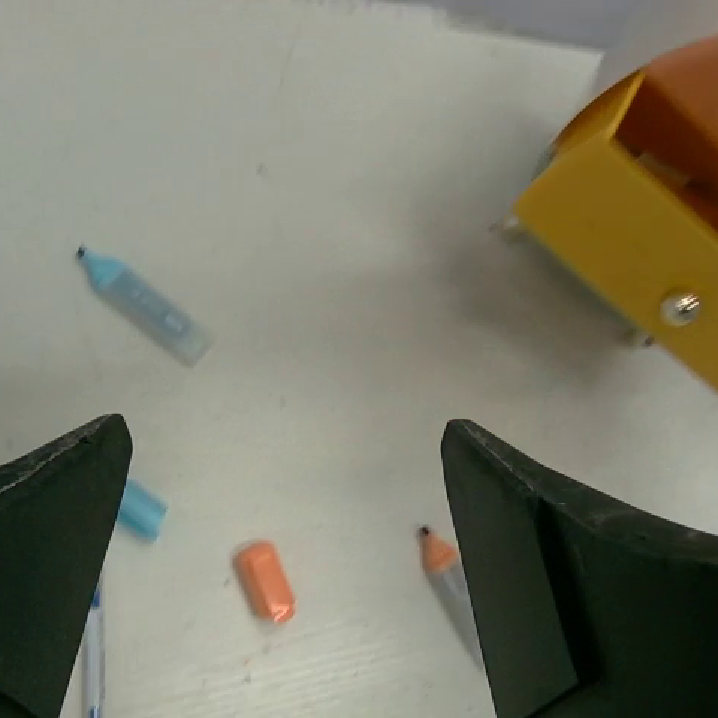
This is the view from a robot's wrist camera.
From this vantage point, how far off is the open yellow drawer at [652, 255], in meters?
0.345
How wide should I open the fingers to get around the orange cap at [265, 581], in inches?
1.1
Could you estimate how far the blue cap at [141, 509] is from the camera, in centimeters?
32.8
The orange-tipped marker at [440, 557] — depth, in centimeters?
39.0
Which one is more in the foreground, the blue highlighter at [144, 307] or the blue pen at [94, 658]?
blue pen
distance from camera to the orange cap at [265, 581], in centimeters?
34.3
